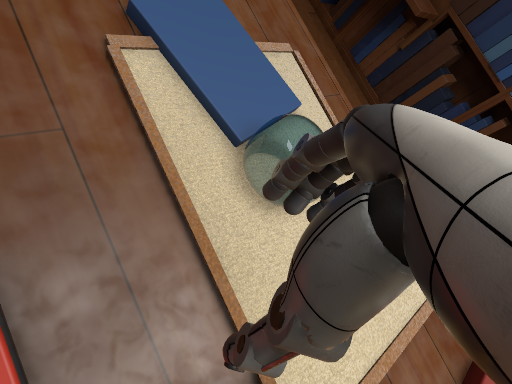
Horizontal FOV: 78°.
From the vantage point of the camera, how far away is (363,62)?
236.9 centimetres

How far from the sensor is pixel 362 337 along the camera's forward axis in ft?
1.52

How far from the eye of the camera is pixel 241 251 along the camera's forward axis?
411mm

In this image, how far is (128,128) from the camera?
0.40m

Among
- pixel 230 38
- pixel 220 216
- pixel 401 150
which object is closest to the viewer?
pixel 401 150

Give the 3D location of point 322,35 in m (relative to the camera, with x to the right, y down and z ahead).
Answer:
(0.515, -1.213, 2.467)

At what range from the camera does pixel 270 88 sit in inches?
21.38

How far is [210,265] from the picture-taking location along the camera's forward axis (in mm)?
376

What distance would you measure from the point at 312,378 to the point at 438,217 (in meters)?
0.40

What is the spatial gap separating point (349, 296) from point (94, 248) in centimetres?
31.1

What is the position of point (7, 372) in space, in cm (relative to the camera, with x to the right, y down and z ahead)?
(-17.2, 12.5, 22.0)

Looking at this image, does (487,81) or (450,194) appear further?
(487,81)

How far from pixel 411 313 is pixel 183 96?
0.51 metres

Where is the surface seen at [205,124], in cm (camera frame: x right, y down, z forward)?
(-7.3, -9.8, 46.1)

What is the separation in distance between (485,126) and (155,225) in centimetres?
221.3

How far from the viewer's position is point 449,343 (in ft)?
1.90

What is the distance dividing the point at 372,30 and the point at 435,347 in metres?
2.27

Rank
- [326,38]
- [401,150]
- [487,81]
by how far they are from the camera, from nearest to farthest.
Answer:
[401,150] < [487,81] < [326,38]

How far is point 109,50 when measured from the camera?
41.7 cm

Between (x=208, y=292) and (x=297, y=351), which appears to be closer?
(x=297, y=351)

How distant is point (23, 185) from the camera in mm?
317

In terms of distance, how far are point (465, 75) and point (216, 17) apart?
2.20 m

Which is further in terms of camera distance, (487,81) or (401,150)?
(487,81)
